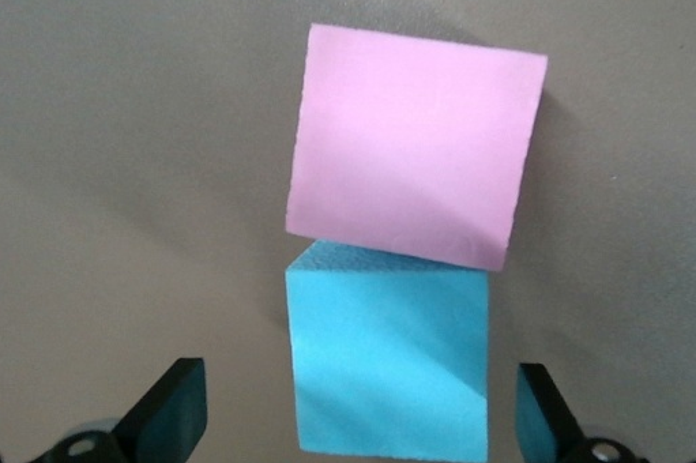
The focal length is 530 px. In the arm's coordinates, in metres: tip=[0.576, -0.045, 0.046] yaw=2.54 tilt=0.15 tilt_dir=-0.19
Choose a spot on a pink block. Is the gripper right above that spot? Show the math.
Pink block: pixel (416, 164)
Spot straight below the gripper: (362, 389)
Error right in the picture ≈ 0.018 m
Error up in the picture ≈ 0.071 m
Picture right, in the arm's axes = (cos(yaw), sin(yaw)) = (cos(2.54), sin(2.54)) = (-0.824, 0.566)
Picture up, in the arm's axes = (-sin(yaw), cos(yaw)) = (-0.566, -0.824)
Move = error right × picture right + error up × picture up = 0.018 × (-0.824, 0.566) + 0.071 × (-0.566, -0.824) = (-0.055, -0.048) m
Target = tip + move = (0.576, -0.045) + (-0.055, -0.048) = (0.521, -0.093) m
Length of the move = √((-0.055)² + (-0.048)²) = 0.073 m
Lined up (within 0.02 m)? 0.073 ≥ 0.02, so no
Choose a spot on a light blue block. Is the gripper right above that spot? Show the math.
Light blue block: pixel (387, 360)
Spot straight below the gripper: (362, 389)
Error right in the picture ≈ 0.009 m
Error up in the picture ≈ 0.012 m
Picture right, in the arm's axes = (cos(yaw), sin(yaw)) = (cos(2.54), sin(2.54)) = (-0.824, 0.566)
Picture up, in the arm's axes = (-sin(yaw), cos(yaw)) = (-0.566, -0.824)
Move = error right × picture right + error up × picture up = 0.009 × (-0.824, 0.566) + 0.012 × (-0.566, -0.824) = (-0.014, -0.005) m
Target = tip + move = (0.576, -0.045) + (-0.014, -0.005) = (0.562, -0.050) m
Length of the move = √((-0.014)² + (-0.005)²) = 0.015 m
Lined up (within 0.02 m)? 0.015 < 0.02, so yes
